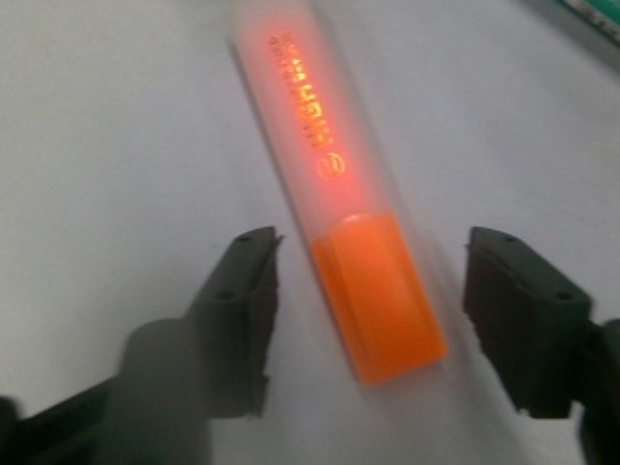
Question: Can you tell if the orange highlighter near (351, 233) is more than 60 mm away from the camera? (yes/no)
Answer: Yes.

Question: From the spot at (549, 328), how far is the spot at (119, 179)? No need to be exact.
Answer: It comes to 123 mm.

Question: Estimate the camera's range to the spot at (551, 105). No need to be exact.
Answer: 126 mm from the camera.

